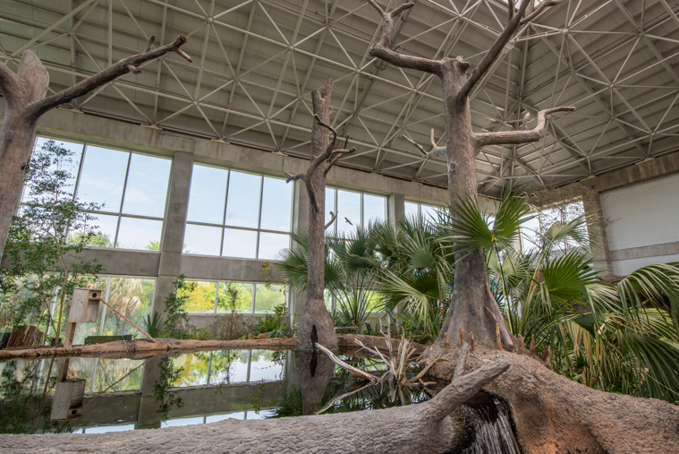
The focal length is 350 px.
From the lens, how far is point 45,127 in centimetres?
984

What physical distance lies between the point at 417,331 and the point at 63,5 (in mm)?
11109

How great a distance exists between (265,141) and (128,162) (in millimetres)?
4576

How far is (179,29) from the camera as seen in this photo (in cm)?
952

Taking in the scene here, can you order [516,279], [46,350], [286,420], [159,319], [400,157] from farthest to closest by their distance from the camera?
[400,157], [159,319], [46,350], [516,279], [286,420]

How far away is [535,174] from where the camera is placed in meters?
14.7

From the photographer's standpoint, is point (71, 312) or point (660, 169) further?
point (660, 169)

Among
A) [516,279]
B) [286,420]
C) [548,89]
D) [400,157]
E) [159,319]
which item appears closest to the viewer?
[286,420]

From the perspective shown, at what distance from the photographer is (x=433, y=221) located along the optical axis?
14.6 ft

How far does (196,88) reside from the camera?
1033 centimetres

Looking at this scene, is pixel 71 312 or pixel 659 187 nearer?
pixel 71 312

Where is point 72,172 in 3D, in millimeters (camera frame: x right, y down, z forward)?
(-7533, -1544, 9715)

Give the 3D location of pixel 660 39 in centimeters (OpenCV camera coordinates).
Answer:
(937, -546, 1032)

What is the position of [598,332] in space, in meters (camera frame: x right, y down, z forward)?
(1.75, 0.71, 2.42)

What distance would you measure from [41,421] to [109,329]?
9238 millimetres

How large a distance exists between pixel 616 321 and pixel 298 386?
263 centimetres

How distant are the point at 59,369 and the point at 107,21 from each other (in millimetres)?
8884

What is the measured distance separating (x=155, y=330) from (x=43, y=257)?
3.23m

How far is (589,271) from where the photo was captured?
287 centimetres

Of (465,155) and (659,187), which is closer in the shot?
(465,155)

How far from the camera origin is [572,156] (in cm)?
1483

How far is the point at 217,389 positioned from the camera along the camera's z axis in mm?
3470

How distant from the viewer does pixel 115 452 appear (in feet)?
3.96
